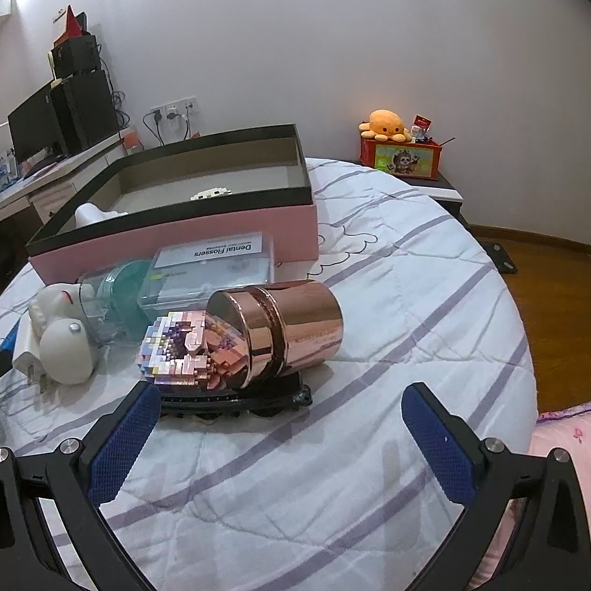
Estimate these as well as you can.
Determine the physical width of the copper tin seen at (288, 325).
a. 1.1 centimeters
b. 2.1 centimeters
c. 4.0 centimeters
c
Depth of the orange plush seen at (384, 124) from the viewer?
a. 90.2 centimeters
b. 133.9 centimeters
a
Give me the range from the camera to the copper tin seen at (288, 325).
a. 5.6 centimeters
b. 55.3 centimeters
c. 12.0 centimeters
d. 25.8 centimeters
c
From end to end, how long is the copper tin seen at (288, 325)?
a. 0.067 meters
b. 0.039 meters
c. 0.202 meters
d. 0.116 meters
a
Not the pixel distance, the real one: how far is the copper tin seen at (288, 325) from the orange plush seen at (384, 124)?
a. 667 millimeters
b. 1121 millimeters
b
